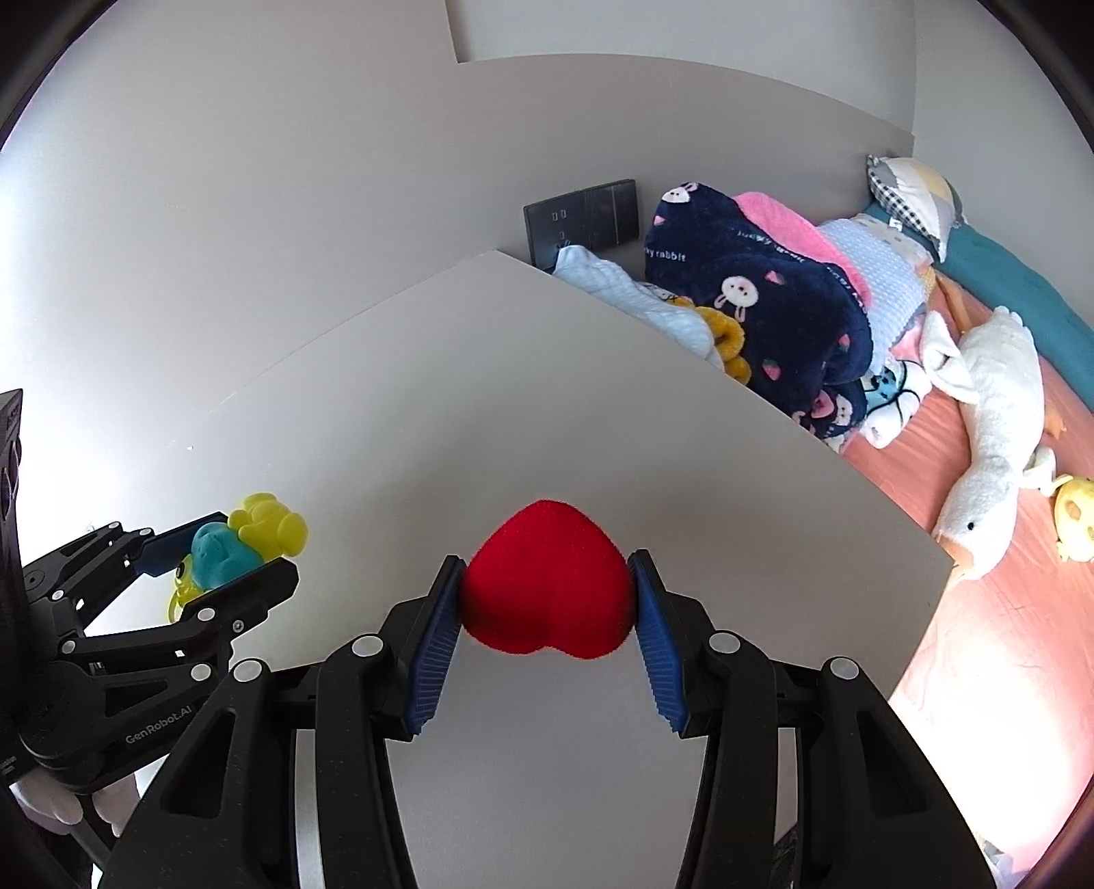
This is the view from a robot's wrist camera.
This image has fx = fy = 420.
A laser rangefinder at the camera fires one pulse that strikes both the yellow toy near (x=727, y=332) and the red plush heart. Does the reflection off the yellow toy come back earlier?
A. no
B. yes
A.
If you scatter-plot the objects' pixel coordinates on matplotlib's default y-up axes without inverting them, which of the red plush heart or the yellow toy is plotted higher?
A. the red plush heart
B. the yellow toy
A.
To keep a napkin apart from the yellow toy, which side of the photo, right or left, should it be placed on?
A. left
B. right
A.
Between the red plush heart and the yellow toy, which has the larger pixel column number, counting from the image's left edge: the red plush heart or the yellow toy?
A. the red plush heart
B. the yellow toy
B.
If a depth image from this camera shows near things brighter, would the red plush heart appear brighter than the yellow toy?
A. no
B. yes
B.
